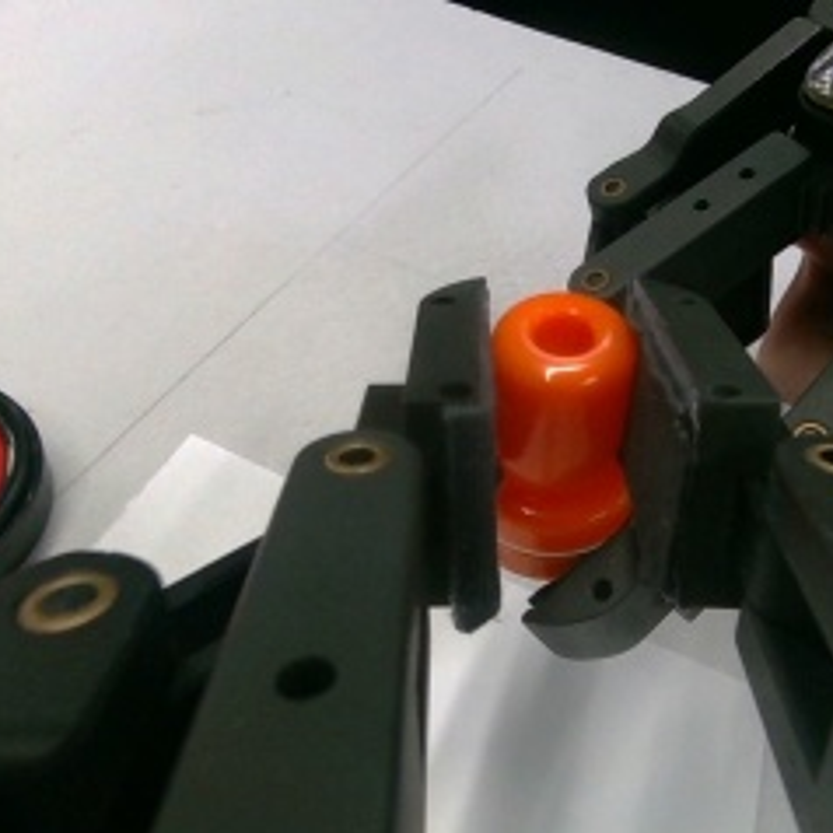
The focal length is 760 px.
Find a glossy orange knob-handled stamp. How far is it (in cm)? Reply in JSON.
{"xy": [561, 337], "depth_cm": 9.8}
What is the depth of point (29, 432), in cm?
16.7
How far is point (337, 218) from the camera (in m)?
0.267
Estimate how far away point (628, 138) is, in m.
0.357
